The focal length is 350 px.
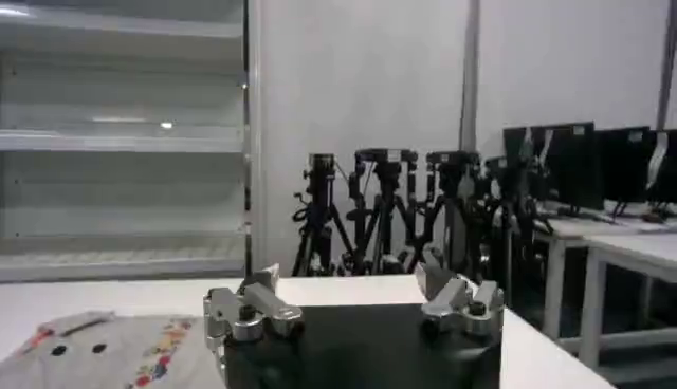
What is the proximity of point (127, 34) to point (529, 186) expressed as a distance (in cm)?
156.8

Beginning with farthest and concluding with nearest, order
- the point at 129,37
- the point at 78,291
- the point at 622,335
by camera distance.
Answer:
the point at 622,335 → the point at 129,37 → the point at 78,291

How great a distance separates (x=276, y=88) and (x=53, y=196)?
98.5cm

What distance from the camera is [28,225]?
1.302 meters

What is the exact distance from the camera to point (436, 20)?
177.7 cm

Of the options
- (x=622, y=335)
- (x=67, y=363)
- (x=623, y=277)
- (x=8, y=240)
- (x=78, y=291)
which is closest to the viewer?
(x=67, y=363)

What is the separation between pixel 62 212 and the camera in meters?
1.324

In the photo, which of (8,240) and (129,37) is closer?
(129,37)

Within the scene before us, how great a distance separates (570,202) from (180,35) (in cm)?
163.9

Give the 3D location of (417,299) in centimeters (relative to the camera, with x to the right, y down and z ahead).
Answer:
(13.4, 17.6, 63.0)

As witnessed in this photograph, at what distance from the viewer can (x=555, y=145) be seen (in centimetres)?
151.0

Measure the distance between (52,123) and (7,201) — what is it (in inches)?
12.88

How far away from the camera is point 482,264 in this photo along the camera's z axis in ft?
4.055

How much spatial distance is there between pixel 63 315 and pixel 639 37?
2798 mm

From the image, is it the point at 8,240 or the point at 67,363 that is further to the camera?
the point at 8,240

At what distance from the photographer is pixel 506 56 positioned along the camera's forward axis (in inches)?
73.23

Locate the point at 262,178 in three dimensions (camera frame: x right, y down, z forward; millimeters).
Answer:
(-366, -107, 1608)

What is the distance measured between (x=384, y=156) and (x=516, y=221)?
22.82 inches

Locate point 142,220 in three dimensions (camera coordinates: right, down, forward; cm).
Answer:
(-79.8, 7.5, 138.6)

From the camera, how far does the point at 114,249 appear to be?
1.170 meters

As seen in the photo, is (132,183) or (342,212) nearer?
(132,183)

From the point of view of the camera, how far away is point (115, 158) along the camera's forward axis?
134.4cm

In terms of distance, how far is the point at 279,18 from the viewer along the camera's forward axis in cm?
159.8
